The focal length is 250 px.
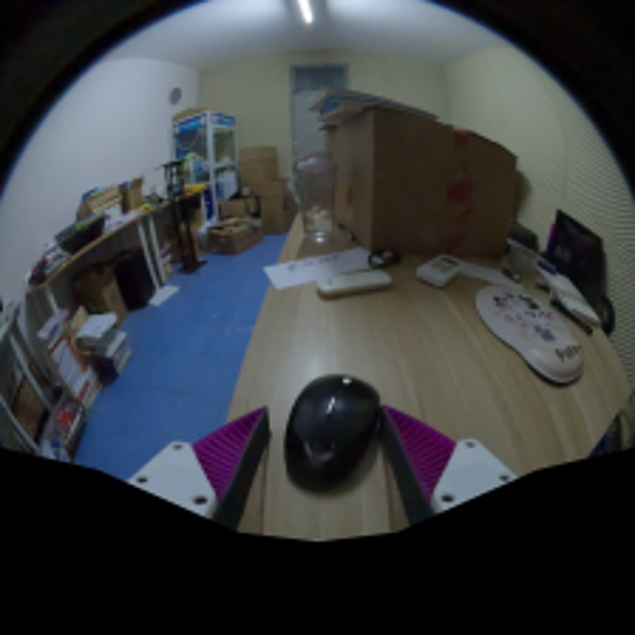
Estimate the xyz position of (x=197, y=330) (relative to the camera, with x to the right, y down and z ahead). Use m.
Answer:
(-0.786, 0.087, 1.478)

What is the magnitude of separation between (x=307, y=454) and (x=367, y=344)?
0.16 meters

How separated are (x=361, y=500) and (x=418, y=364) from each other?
0.515ft

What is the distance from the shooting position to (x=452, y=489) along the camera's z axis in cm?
6.6

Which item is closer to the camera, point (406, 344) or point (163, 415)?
point (406, 344)

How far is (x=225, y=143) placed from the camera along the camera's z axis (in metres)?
2.68

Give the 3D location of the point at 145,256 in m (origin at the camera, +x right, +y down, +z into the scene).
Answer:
(-1.481, -0.519, 1.708)

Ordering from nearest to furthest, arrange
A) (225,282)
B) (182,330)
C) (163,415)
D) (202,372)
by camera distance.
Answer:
(163,415) < (202,372) < (182,330) < (225,282)

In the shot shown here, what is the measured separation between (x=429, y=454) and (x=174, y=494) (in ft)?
0.37

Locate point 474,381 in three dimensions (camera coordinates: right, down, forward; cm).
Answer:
(16.9, 7.0, 22.2)

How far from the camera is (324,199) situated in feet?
1.68

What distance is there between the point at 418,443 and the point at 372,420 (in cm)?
5.9

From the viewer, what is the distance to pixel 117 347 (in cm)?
108.3

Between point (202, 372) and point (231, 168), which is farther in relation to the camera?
point (231, 168)

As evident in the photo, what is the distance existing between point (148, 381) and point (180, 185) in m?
1.93

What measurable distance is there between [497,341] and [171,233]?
2.95 meters

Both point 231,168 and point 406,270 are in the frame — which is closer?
point 406,270

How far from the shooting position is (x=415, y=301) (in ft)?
1.15

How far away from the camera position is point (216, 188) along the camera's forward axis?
2.75m

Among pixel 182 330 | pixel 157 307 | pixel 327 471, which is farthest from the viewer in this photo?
pixel 157 307

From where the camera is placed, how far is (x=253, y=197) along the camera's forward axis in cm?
302.1

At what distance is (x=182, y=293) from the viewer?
1879 millimetres

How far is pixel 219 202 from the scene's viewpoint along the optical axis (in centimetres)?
282.7
